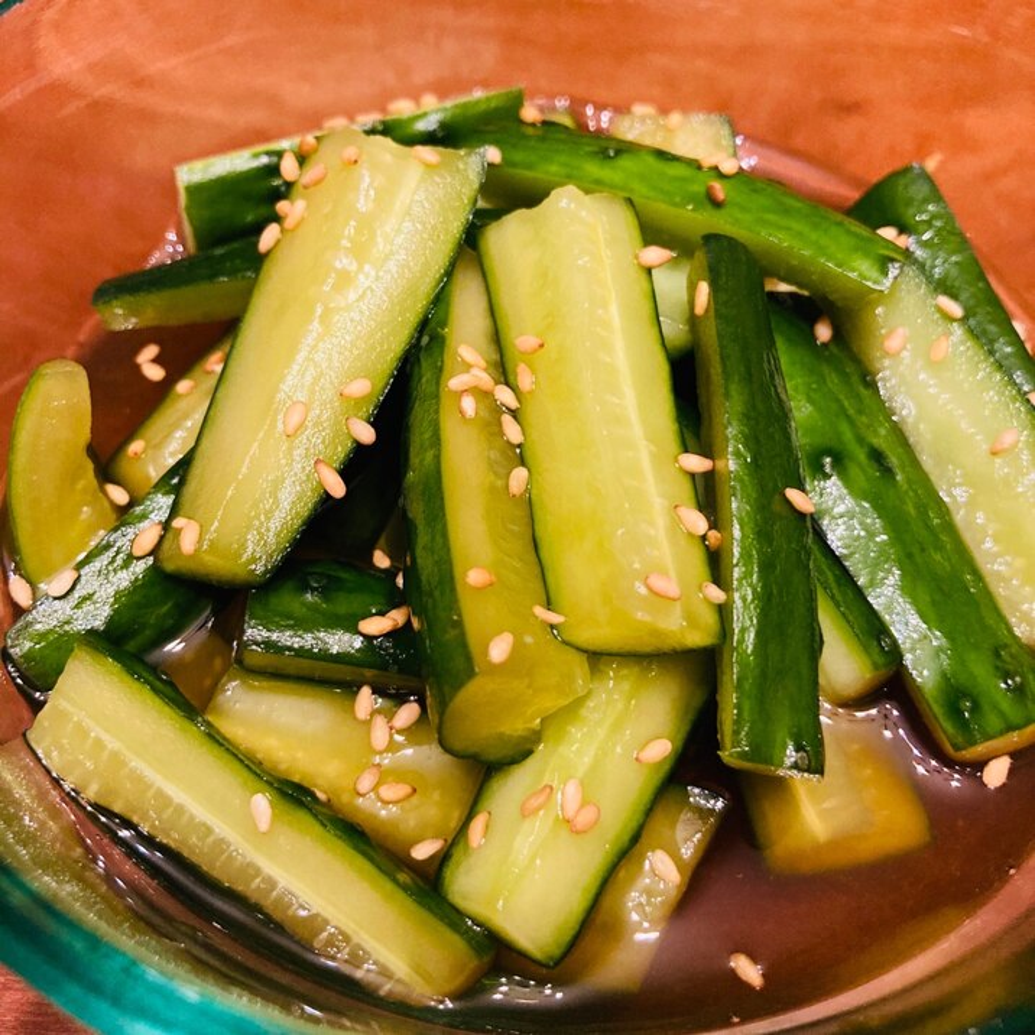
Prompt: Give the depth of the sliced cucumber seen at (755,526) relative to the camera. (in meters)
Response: 0.144

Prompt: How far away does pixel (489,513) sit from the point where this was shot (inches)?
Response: 5.6

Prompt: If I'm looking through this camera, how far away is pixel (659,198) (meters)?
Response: 0.164

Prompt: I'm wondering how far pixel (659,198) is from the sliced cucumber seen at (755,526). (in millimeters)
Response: 42

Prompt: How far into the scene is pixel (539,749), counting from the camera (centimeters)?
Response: 14.4

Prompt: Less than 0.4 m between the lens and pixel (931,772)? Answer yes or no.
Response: Yes

